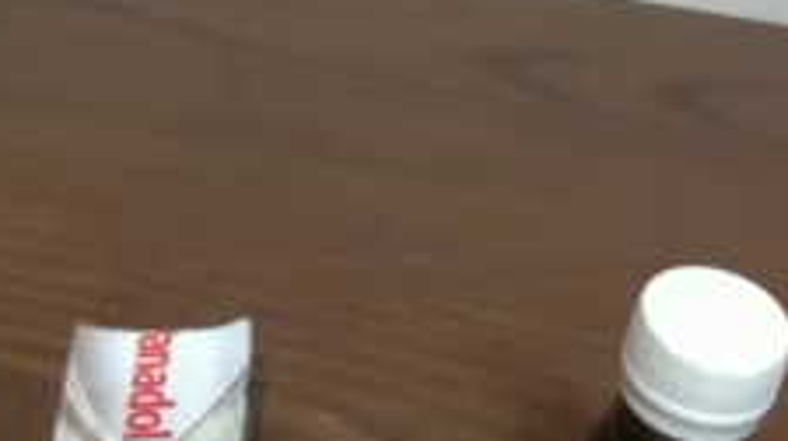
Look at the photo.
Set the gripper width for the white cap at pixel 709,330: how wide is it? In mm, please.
Somewhere near 28 mm.

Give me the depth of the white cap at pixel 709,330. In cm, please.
Close to 21.3 cm.

